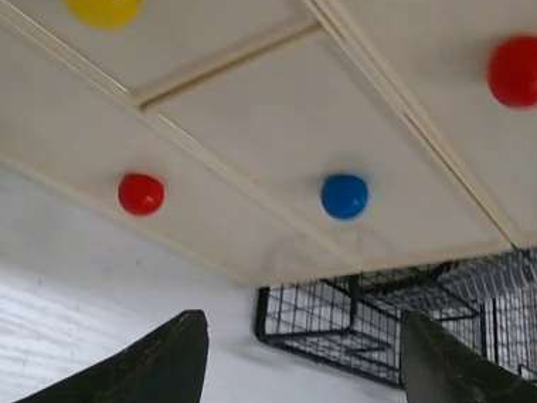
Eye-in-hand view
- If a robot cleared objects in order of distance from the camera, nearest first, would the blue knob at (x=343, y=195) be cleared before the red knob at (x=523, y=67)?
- no
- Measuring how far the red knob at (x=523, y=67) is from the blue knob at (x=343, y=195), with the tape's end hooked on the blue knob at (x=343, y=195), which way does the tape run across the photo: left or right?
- right
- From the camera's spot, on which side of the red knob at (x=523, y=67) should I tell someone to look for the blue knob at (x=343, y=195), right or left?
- left
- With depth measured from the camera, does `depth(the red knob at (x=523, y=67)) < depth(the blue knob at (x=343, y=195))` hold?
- yes
